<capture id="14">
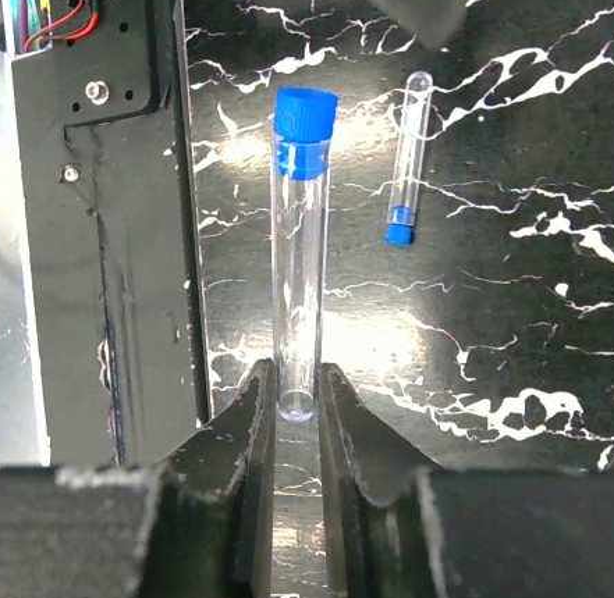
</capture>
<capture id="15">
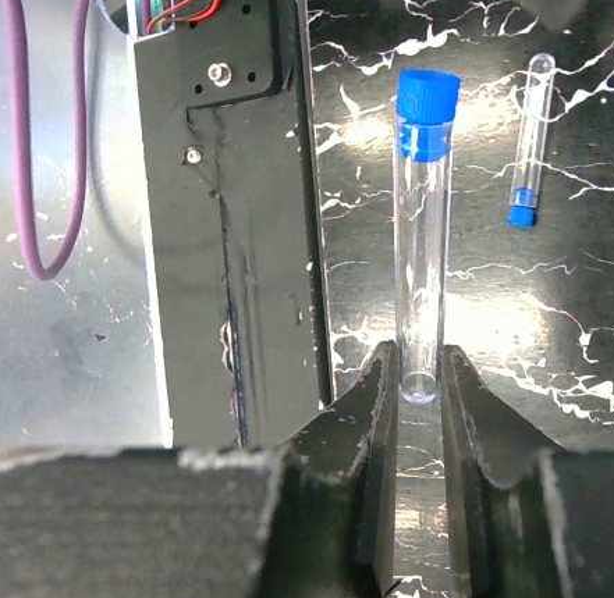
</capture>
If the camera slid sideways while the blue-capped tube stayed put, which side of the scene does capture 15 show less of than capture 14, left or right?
Right
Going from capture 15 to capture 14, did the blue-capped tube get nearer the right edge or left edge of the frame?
Left edge
